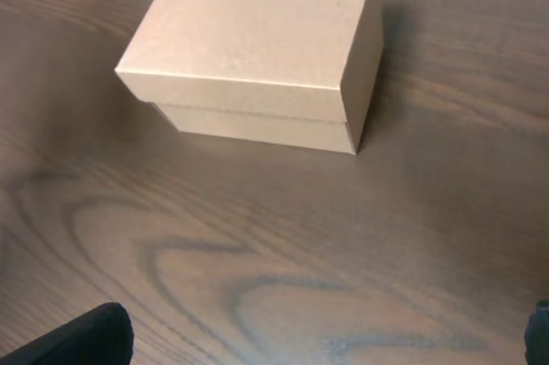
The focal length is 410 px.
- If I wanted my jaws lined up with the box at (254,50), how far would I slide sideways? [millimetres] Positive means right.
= -54
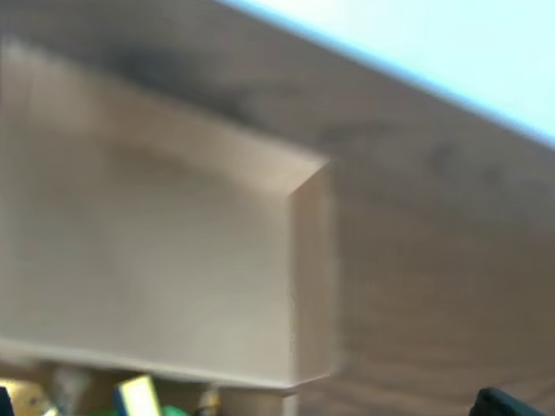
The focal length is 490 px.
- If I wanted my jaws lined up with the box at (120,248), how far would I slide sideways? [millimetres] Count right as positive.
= -61
